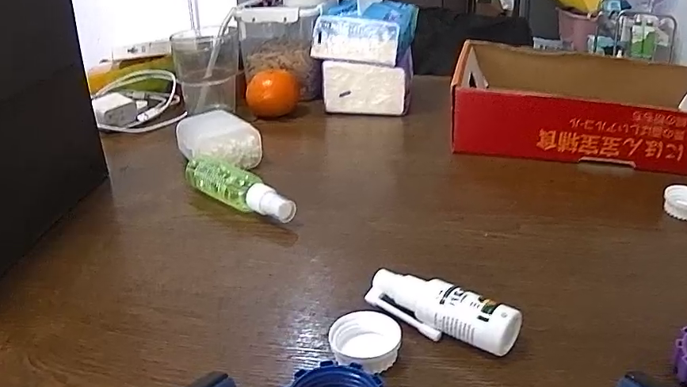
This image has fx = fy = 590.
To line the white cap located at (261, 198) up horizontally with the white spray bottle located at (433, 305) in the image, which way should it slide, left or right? Right
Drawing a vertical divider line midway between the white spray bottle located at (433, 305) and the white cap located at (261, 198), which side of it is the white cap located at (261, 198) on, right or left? Left
